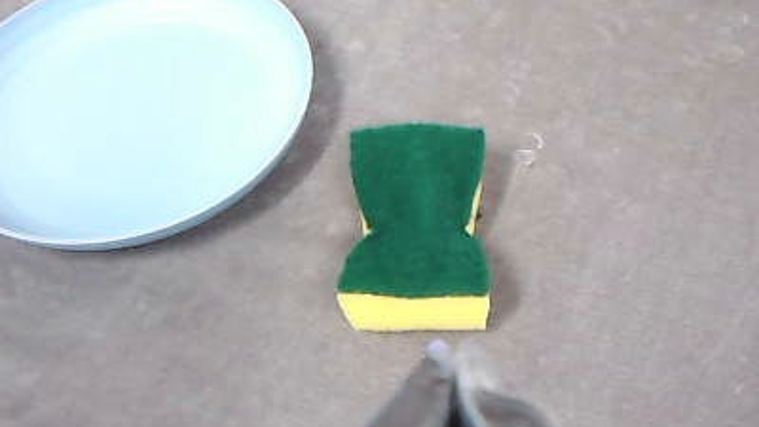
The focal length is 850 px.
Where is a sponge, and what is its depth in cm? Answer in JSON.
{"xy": [416, 226], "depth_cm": 38.7}
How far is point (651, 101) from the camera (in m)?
0.472
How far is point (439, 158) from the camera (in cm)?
41.1
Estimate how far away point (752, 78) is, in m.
0.478
